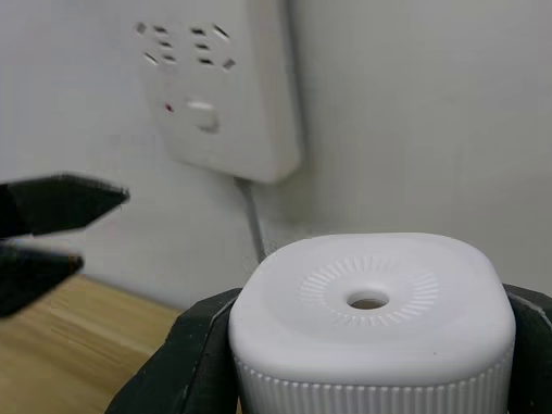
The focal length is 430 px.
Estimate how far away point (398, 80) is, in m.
0.19
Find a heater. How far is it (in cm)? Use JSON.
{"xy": [372, 354], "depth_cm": 6.8}
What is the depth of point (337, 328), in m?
0.07
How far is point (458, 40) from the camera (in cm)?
17.2
